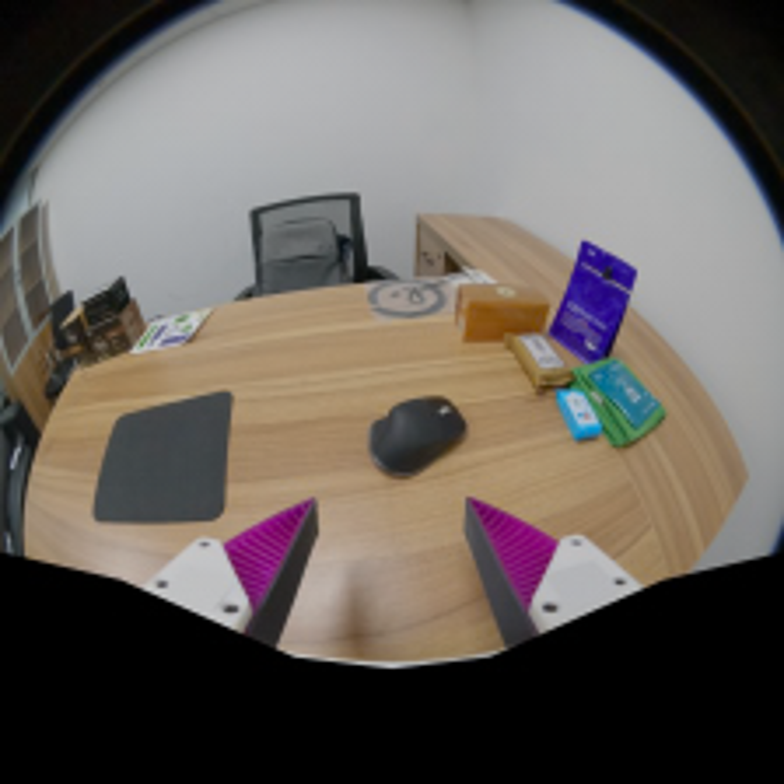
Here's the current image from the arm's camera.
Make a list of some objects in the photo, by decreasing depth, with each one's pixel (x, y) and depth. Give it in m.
1. gray backpack: [299, 253], 0.928 m
2. black office chair: [299, 243], 0.914 m
3. brown cardboard box: [484, 309], 0.460 m
4. purple pouch: [596, 295], 0.417 m
5. brown snack package: [547, 365], 0.407 m
6. blue small packet: [575, 407], 0.364 m
7. blue small packet: [628, 397], 0.358 m
8. green packet: [617, 428], 0.338 m
9. black mouse pad: [169, 460], 0.322 m
10. black computer mouse: [411, 435], 0.318 m

